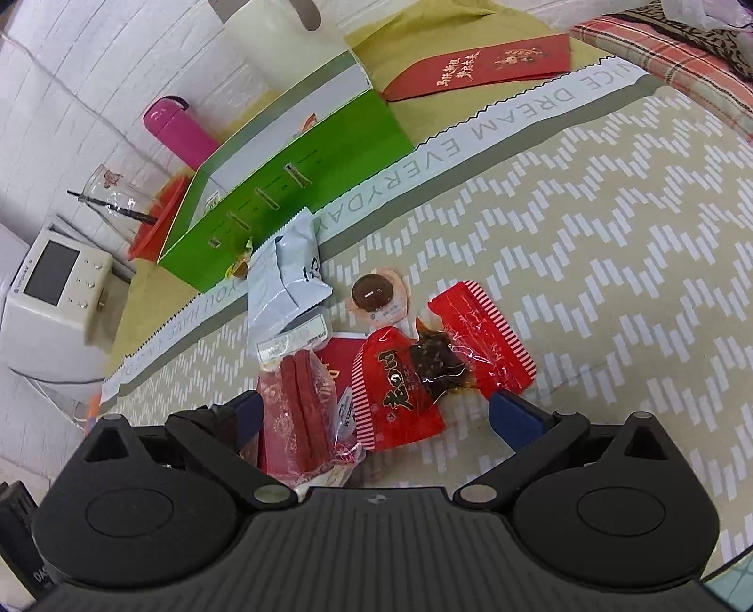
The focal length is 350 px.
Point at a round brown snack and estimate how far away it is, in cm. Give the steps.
Position in the image: (372, 294)
Edges: (353, 301), (390, 283)
Span in the image = √((390 - 353)² + (301 - 283)²) = 41 px
True span ≈ 2.5 cm
Distance from the camera = focal length · true span / span in the image = 350 · 2.5 / 41 = 21.3 cm
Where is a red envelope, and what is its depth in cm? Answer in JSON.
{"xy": [534, 58], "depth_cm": 25.0}
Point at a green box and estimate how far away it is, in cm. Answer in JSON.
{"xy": [241, 194], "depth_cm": 27.4}
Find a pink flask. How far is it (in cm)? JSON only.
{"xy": [168, 120], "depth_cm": 41.3}
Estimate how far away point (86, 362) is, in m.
0.596
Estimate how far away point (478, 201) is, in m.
0.209
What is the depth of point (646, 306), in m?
0.126
